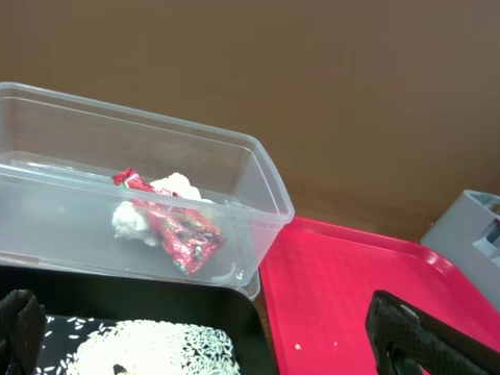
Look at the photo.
From the fingertips, the distance to the red snack wrapper comes to 20 centimeters.
